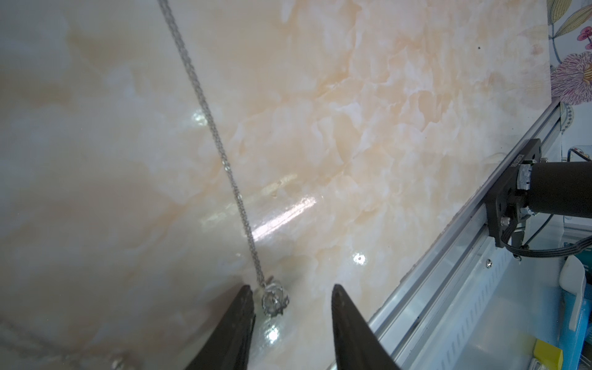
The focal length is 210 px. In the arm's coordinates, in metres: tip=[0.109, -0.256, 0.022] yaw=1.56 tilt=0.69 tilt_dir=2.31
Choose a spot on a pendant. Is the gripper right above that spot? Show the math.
Pendant: at (274, 299)
Spot straight below the gripper: (279, 284)
Offset right in the image ≈ -0.002 m
Offset up in the image ≈ -0.007 m
Image right, in the arm's axes = (cos(yaw), sin(yaw)) = (cos(1.56), sin(1.56)) = (0.011, 1.000)
Image up, in the arm's axes = (-sin(yaw), cos(yaw)) = (-1.000, 0.011)
Move = offset right × image right + offset up × image up = -0.002 × (0.011, 1.000) + (-0.007) × (-1.000, 0.011) = (0.007, -0.002) m
Target = tip + move = (0.109, -0.256) + (0.007, -0.002) = (0.116, -0.258) m
Distance to move = √(0.007² + (-0.002)²) = 0.007 m
Lined up (within 0.02 m)? 0.007 < 0.02, so yes
